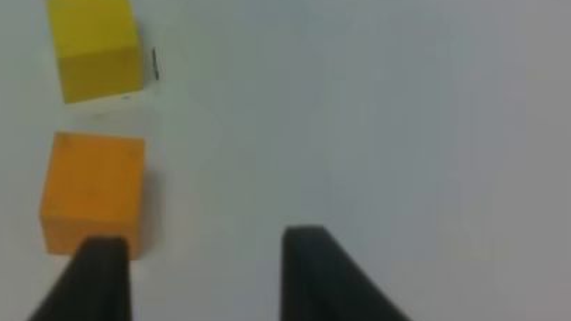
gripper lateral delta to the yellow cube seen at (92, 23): 3.1 centimetres left
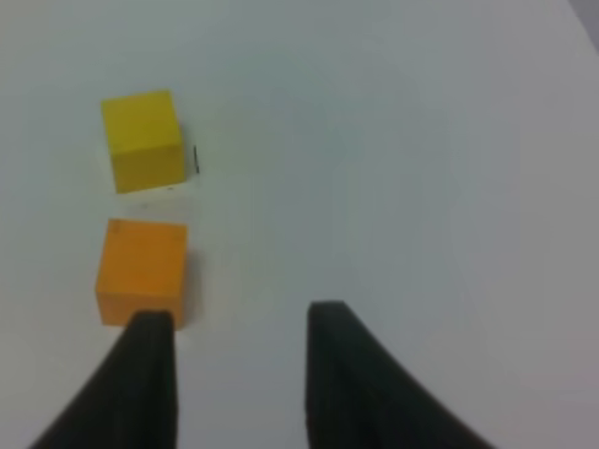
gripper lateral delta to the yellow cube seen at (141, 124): 3.1 centimetres left
